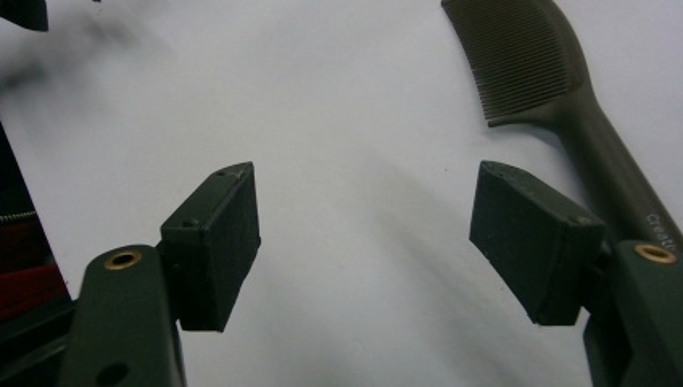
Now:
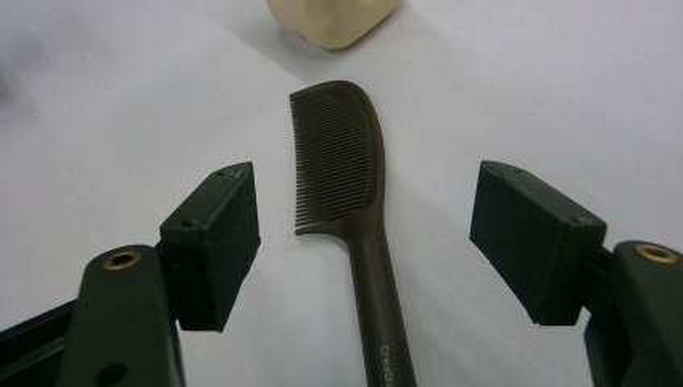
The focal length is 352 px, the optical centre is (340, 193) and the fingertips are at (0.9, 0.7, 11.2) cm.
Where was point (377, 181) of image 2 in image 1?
[579, 65]
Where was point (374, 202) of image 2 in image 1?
[581, 85]
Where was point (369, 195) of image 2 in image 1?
[573, 80]
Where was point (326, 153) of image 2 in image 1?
[501, 49]
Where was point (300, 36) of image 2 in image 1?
out of view
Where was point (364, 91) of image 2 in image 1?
out of view
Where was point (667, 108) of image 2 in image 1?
out of view
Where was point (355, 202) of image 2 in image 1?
[553, 89]
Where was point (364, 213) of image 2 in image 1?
[570, 98]
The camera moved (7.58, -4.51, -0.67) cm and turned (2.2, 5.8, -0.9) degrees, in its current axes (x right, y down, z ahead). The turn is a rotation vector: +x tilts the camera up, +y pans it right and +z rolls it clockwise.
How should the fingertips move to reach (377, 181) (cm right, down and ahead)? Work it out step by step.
Same point in image 1: (579, 65)
Lens distortion: small
Corrected for the turn = (579, 65) rotated by (-2.2, -5.8, 0.9) degrees = (529, 90)
Shift in x = 529 − 377 = 152 px
Pixels from centre = 529 − 340 = 189 px
Depth = (focal length × move right − pixels from centre × move ahead) ÷ shift = (352 × 7.58 − 189 × (-0.67)) ÷ 152 = (2668.16 − (-126.63)) ÷ 152 = 2794.79 ÷ 152 = 18.4 cm
Right of the camera = (x − centre x) × depth ÷ focal length = (377 − 340) × 18.4 ÷ 352 = 1.9 cm
Down from the camera = (y − centre y) × depth ÷ focal length = (181 − 193) × 18.4 ÷ 352 = -0.6 cm
From the fingertips = (right, down, depth) − fingertips = (1.9, -0.6, 18.4) − (0.9, 0.7, 11.2) = (1.0, -1.3, 7.2) cm
Would closing now pinch that exact spot? no
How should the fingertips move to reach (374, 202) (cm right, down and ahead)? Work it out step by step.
Same point in image 1: (581, 85)
Lens distortion: small
Corrected for the turn = (581, 85) rotated by (-2.2, -5.8, 0.9) degrees = (531, 109)
Shift in x = 531 − 374 = 157 px
Pixels from centre = 531 − 340 = 191 px
Depth = (focal length × move right − pixels from centre × move ahead) ÷ shift = (352 × 7.58 − 191 × (-0.67)) ÷ 157 = (2668.16 − (-127.97)) ÷ 157 = 2796.13 ÷ 157 = 17.8 cm
Right of the camera = (x − centre x) × depth ÷ focal length = (374 − 340) × 17.8 ÷ 352 = 1.7 cm
Down from the camera = (y − centre y) × depth ÷ focal length = (202 − 193) × 17.8 ÷ 352 = 0.5 cm
From the fingertips = (right, down, depth) − fingertips = (1.7, 0.5, 17.8) − (0.9, 0.7, 11.2) = (0.8, -0.2, 6.6) cm
Would closing now pinch that exact spot? no
